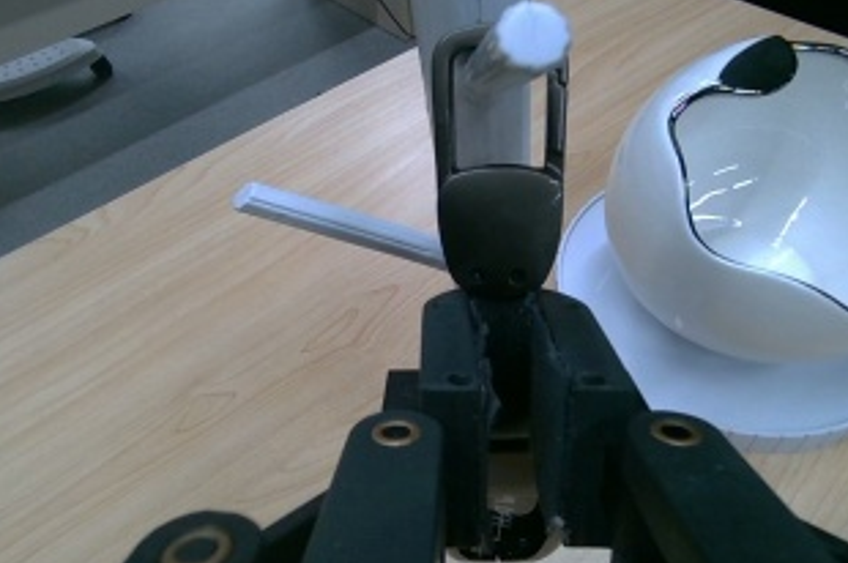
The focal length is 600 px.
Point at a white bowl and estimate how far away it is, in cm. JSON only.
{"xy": [789, 187], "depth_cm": 28.0}
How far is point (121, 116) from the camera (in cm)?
154.3
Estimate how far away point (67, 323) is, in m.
0.33
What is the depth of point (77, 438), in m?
0.28
